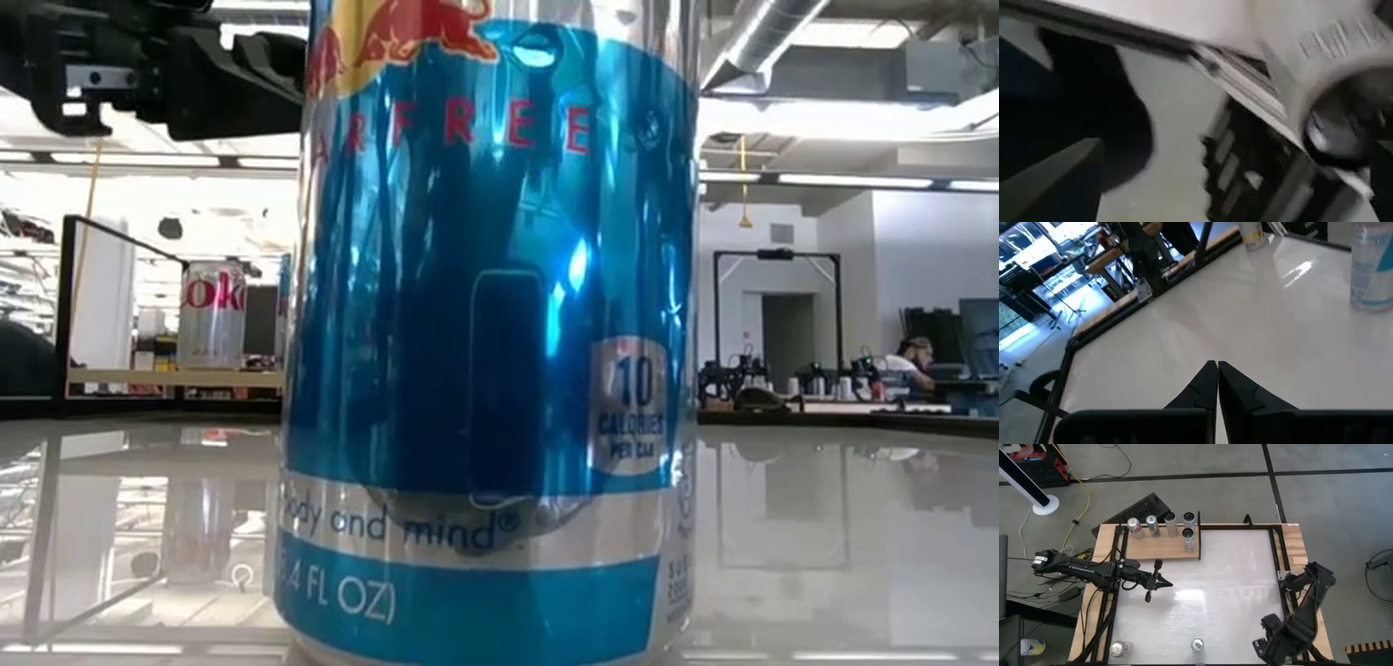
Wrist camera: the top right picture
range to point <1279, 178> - 14 inches
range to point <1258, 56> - 13 inches
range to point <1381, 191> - 4 inches
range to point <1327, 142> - 8 inches
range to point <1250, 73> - 12 inches
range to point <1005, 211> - 3 inches
